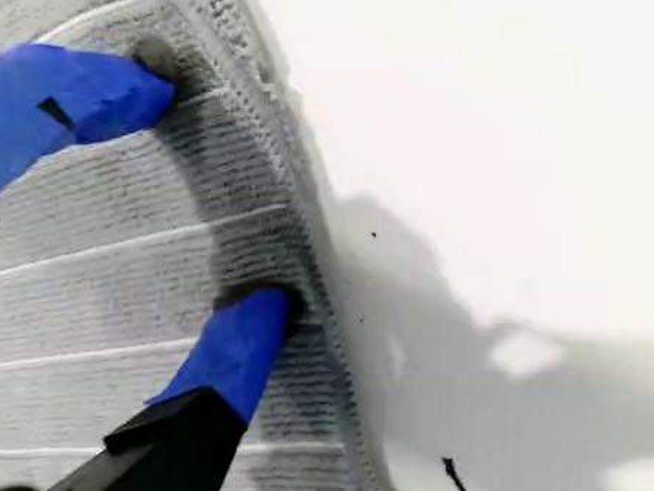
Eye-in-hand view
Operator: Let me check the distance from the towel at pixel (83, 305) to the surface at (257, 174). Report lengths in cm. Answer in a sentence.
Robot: A string stretched from the towel at pixel (83, 305) to the surface at (257, 174) would measure 7.0 centimeters.
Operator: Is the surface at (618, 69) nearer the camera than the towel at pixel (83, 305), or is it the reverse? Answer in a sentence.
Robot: Measured from the camera, the closer of the surface at (618, 69) and the towel at pixel (83, 305) is the surface at (618, 69).
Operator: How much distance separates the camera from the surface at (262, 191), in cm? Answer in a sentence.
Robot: The camera sees the surface at (262, 191) at a depth of 14.6 centimeters.
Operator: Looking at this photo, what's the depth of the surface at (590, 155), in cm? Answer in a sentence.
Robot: In this image, the depth of the surface at (590, 155) is roughly 11.8 centimeters.
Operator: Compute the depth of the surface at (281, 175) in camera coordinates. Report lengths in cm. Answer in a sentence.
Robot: Seen from the camera, the surface at (281, 175) lies at a depth of 14.5 centimeters.
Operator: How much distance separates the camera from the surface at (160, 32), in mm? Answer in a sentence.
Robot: Along the camera's viewing axis, the surface at (160, 32) is 146 millimeters out.
